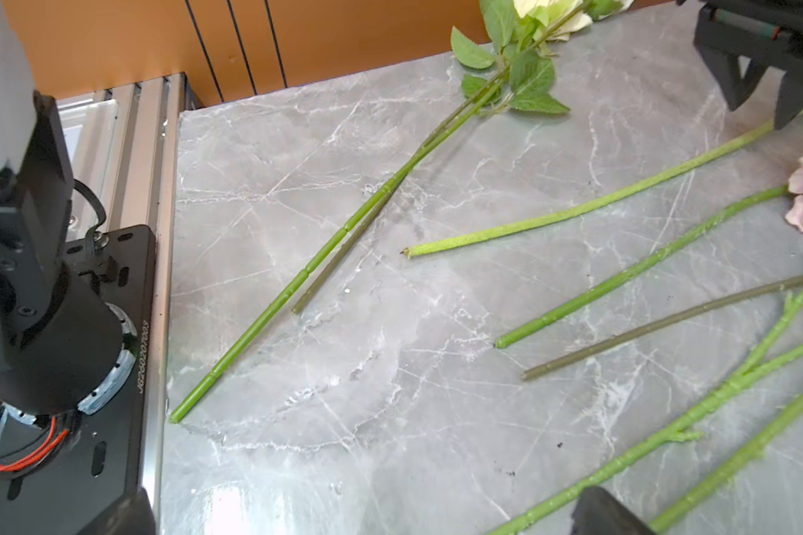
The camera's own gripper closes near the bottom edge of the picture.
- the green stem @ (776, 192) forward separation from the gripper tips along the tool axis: 20.0 cm
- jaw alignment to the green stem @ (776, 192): 27.0 cm right; 0.3 cm up
